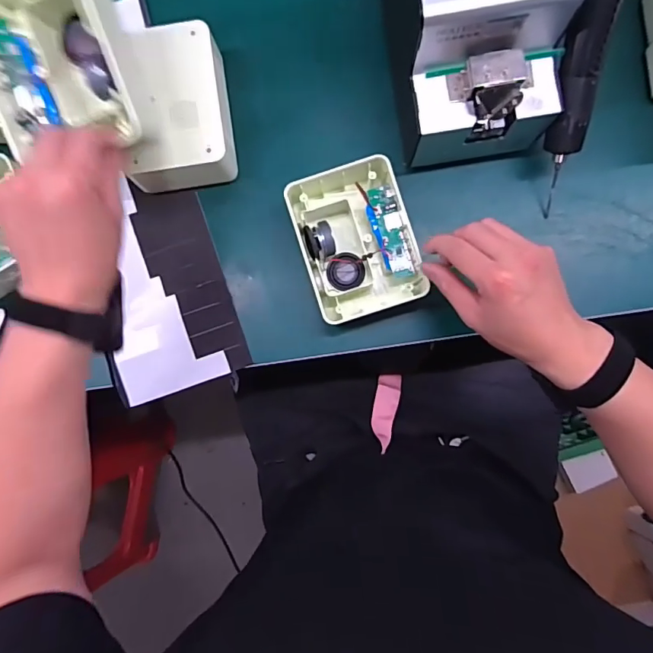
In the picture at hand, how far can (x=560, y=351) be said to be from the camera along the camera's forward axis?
0.35 metres

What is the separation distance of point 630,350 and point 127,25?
571 millimetres

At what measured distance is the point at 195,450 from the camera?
1.20 meters

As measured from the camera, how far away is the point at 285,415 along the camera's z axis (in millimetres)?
611

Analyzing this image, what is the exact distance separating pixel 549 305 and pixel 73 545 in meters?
0.41

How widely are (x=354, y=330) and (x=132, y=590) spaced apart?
1.00 metres

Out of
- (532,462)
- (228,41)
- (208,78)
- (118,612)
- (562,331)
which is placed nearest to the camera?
(562,331)

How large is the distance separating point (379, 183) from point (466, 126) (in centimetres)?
9.7

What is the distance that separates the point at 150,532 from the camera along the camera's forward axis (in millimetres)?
1141

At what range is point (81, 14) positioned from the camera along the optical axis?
0.33 meters

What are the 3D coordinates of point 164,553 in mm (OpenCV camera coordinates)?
(-408, 573, 1150)

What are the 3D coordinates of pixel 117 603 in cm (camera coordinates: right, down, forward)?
(-49.0, 64.9, 107.0)

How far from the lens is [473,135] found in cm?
41.9

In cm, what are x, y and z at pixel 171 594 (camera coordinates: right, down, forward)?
(-38.4, 66.6, 113.2)

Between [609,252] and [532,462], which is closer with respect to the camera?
[609,252]

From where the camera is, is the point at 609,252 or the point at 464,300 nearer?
the point at 464,300

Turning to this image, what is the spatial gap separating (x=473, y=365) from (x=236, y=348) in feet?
1.13

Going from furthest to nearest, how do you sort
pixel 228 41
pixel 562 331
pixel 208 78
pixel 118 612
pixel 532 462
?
pixel 118 612, pixel 532 462, pixel 228 41, pixel 208 78, pixel 562 331

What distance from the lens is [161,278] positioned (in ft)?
1.58

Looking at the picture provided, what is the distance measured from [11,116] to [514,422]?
2.026 ft

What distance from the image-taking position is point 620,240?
0.47 m

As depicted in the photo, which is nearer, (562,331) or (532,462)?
(562,331)

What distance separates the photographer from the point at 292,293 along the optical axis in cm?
49.4
